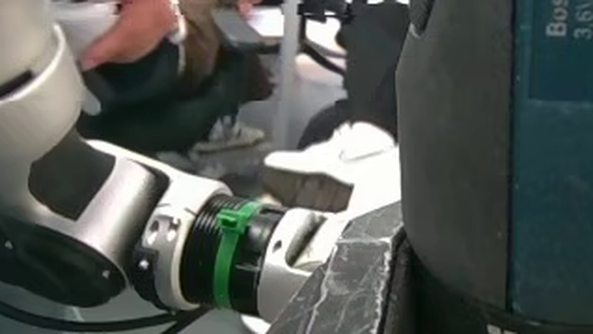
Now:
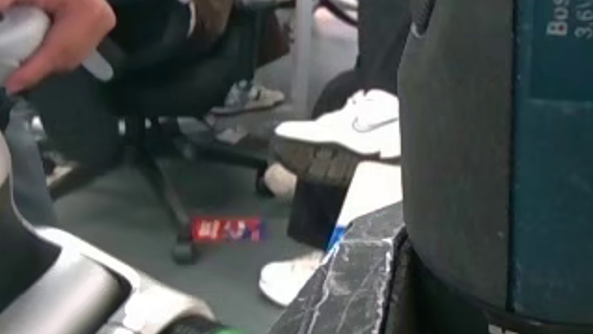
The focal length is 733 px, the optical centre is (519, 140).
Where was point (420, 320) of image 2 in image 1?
on the gripper
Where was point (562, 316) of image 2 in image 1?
on the gripper
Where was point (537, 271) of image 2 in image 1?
on the gripper
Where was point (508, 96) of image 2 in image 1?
on the gripper
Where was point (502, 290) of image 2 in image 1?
on the gripper
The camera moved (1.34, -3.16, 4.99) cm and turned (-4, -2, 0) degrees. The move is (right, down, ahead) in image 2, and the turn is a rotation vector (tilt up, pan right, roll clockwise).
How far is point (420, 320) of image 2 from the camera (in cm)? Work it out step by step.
In image 1: it moves with the camera, so can't triangulate
Depth: about 8.0 cm
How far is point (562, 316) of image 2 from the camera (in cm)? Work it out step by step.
In image 1: it moves with the camera, so can't triangulate
Depth: about 6.8 cm
